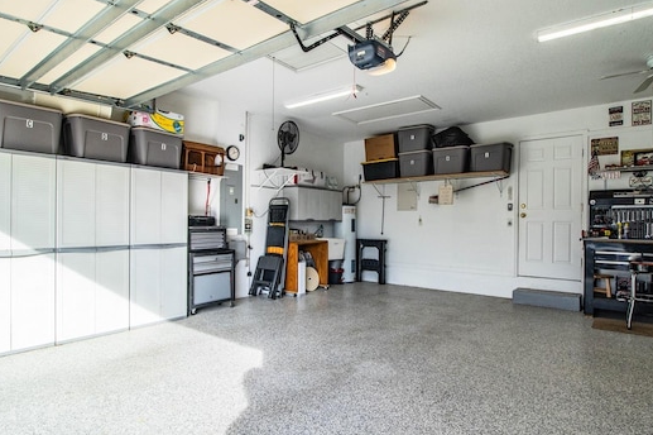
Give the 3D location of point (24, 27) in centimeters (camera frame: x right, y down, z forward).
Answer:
(-204, -129, 265)

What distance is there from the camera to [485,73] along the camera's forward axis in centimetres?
442

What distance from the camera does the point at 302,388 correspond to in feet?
9.05

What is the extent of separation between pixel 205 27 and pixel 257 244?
4.06 metres

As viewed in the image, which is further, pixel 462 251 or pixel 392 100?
pixel 462 251

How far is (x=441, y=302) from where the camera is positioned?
577cm

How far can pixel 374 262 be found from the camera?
25.1 feet

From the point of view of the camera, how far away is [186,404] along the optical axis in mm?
2560

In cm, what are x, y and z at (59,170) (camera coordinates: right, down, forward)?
(-265, -47, 382)

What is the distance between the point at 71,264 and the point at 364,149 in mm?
5605

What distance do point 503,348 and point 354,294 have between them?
10.0 feet

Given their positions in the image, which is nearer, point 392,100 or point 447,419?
point 447,419

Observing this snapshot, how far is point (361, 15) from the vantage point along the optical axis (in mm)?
2297

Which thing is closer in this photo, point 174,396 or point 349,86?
point 174,396

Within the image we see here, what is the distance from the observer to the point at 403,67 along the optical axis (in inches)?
168

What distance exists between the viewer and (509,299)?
6044mm

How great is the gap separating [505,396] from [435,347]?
1088 millimetres

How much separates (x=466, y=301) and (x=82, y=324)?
5151mm

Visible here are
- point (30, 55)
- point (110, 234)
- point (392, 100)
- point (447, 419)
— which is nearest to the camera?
point (447, 419)

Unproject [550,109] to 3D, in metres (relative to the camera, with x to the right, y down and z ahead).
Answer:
(3.48, -1.67, 5.73)

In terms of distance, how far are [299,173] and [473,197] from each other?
311cm

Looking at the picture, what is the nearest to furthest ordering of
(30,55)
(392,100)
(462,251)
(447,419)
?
(447,419) < (30,55) < (392,100) < (462,251)

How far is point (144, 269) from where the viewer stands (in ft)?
14.5
